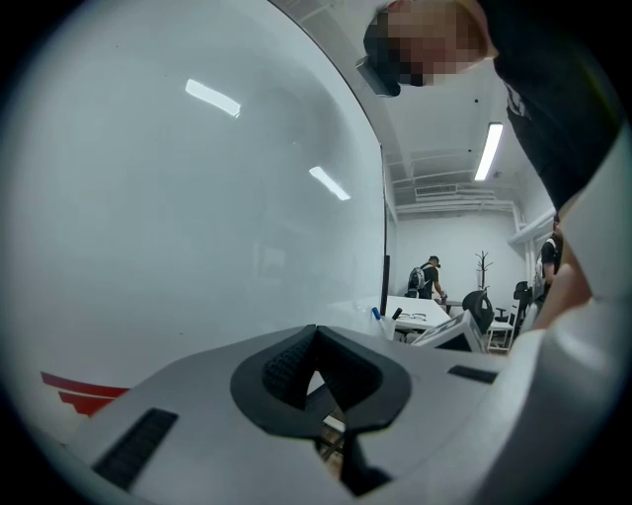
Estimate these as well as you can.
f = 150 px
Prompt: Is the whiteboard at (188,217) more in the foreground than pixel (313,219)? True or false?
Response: true

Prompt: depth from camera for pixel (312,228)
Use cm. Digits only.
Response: 23.6

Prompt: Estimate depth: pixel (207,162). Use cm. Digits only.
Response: 11.0

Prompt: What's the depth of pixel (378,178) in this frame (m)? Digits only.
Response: 0.546

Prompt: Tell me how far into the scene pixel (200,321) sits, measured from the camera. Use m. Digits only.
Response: 0.113

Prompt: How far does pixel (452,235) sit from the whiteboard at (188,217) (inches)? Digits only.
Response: 169.3

